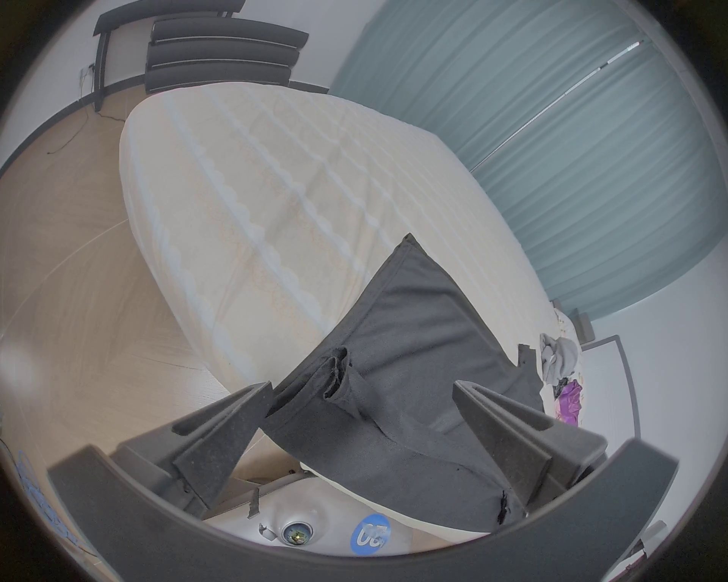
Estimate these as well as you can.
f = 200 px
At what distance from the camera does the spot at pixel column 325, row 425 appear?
Roughly 139 mm
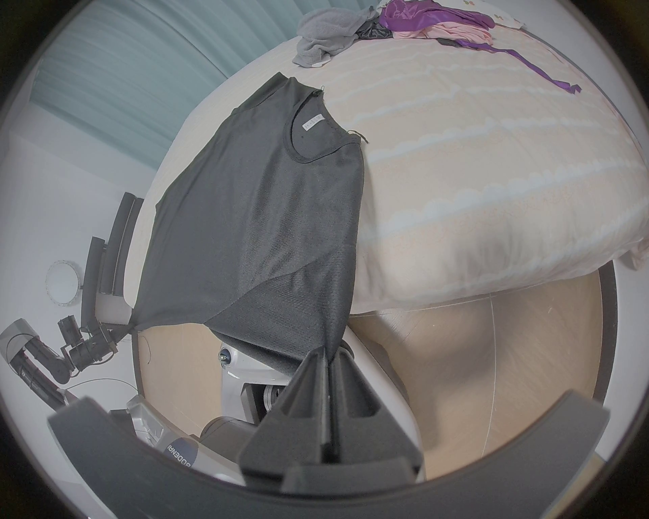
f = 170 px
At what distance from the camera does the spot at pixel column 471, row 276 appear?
Roughly 123 mm
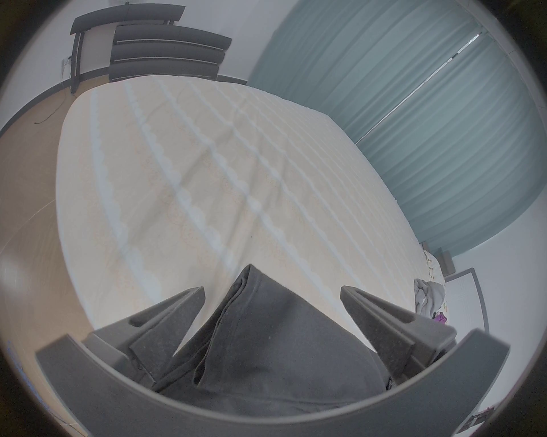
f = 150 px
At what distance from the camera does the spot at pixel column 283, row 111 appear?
Roughly 474 mm
